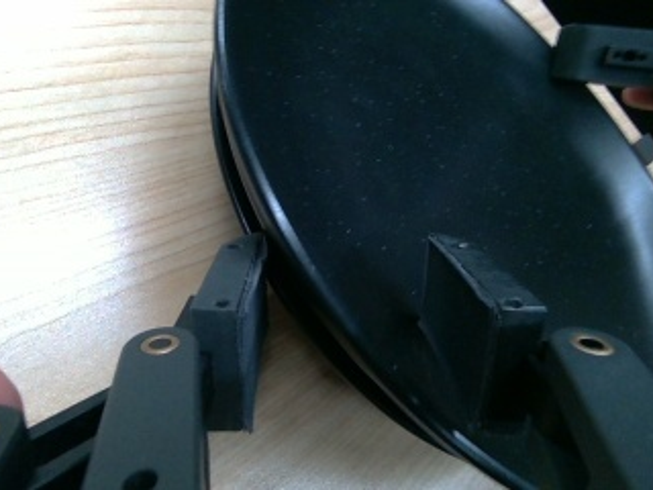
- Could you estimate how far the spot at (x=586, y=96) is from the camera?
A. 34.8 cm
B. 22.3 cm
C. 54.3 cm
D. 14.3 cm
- B. 22.3 cm
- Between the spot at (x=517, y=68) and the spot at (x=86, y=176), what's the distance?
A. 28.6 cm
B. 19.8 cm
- B. 19.8 cm
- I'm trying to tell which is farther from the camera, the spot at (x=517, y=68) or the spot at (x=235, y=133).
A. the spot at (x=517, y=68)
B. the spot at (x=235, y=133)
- A. the spot at (x=517, y=68)
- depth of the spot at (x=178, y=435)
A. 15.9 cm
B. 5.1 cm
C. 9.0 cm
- B. 5.1 cm
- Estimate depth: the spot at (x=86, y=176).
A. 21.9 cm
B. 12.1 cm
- B. 12.1 cm
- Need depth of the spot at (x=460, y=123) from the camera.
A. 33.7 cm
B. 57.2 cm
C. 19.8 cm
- C. 19.8 cm
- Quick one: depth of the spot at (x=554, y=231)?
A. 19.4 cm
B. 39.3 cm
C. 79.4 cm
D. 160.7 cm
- A. 19.4 cm
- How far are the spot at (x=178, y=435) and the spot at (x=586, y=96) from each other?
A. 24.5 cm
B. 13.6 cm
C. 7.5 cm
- A. 24.5 cm
